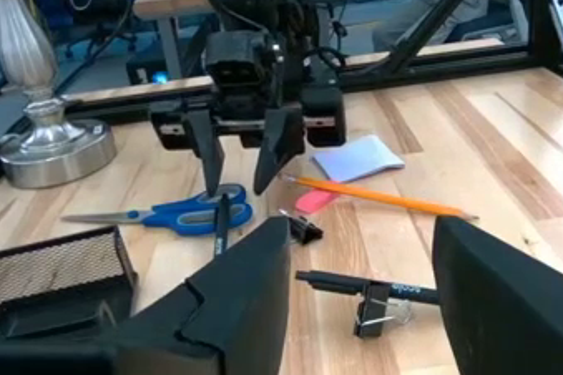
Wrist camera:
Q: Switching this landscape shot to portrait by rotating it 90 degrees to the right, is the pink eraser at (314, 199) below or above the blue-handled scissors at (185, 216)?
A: Below
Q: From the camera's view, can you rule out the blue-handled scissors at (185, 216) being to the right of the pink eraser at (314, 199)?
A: Yes
